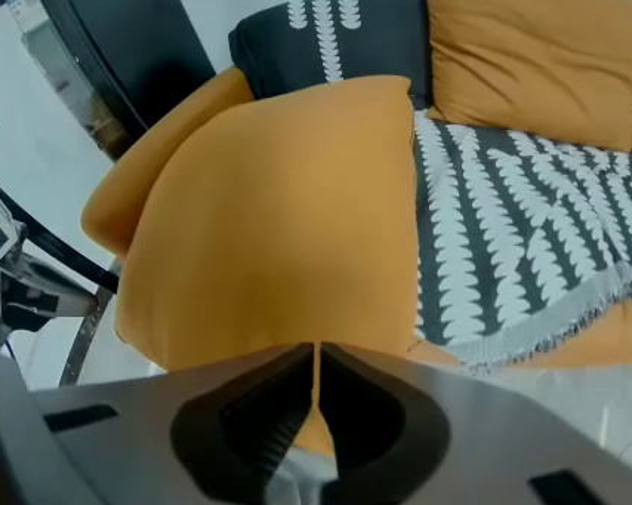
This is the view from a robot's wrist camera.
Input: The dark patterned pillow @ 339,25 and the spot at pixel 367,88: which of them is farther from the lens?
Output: It would be the dark patterned pillow @ 339,25.
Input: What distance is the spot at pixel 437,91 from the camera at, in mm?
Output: That's 356 mm.
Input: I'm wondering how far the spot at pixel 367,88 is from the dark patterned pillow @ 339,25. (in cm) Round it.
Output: Looks like 32 cm.
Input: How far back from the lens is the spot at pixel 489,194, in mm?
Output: 259 mm or so.
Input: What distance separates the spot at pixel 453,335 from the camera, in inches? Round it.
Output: 8 in, roughly.
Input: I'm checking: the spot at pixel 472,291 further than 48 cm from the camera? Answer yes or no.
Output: no
